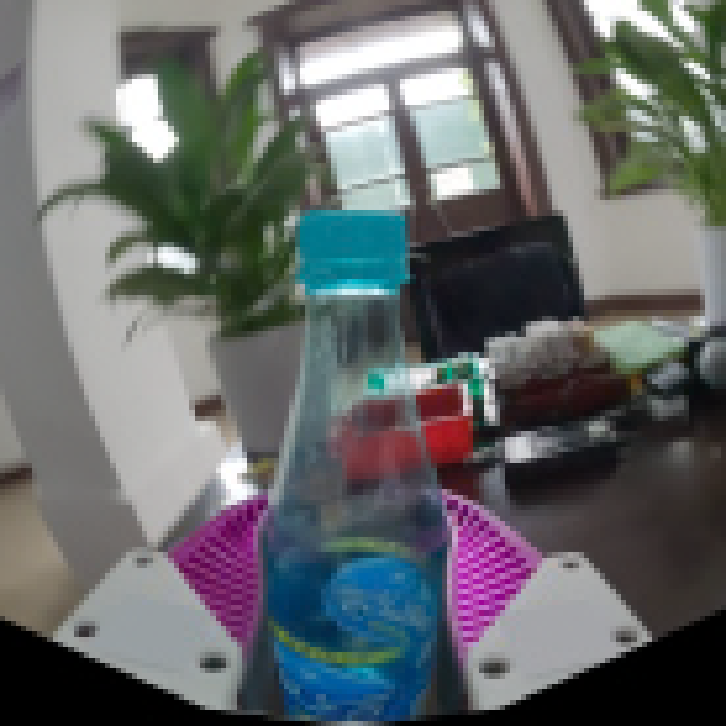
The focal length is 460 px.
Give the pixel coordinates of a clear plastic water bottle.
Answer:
(349, 512)

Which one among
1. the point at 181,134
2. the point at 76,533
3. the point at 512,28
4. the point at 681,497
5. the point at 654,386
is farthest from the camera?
the point at 512,28

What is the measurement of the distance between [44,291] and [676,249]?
11.978 ft

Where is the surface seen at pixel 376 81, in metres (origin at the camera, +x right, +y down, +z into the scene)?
(0.119, -2.315, 3.299)

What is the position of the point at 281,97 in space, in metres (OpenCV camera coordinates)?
(-0.644, -2.069, 3.140)

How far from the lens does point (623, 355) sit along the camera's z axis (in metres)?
0.480

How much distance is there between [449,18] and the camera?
3.028 m

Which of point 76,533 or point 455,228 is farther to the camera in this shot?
point 455,228

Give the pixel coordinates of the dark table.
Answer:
(660, 502)

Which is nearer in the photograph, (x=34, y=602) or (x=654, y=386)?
(x=654, y=386)

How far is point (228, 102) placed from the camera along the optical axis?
449 millimetres

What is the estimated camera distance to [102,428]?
1075 millimetres

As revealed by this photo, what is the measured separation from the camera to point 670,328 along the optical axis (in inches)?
19.83

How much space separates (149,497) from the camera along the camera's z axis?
1.189m

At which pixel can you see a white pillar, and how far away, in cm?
(55,170), 94.8 cm

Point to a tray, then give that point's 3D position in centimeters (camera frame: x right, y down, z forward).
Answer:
[607,376], at (26.7, 2.1, 45.3)

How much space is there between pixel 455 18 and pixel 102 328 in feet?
12.161

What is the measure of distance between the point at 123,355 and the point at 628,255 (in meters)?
3.466

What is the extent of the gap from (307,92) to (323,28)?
24.30 inches

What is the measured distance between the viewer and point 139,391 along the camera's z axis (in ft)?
4.065

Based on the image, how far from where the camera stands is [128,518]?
1104 mm
